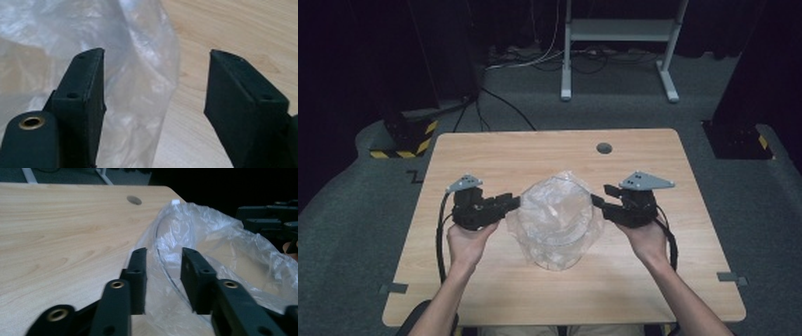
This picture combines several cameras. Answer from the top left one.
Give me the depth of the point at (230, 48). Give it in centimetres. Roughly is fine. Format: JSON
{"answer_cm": 35}
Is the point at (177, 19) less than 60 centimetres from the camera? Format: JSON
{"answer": true}
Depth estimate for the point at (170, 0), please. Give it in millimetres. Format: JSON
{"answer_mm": 415}
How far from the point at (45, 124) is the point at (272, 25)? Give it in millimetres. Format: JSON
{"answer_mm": 371}
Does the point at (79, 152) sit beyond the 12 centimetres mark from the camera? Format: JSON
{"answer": false}
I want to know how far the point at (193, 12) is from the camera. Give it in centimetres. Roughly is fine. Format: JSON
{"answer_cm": 40}
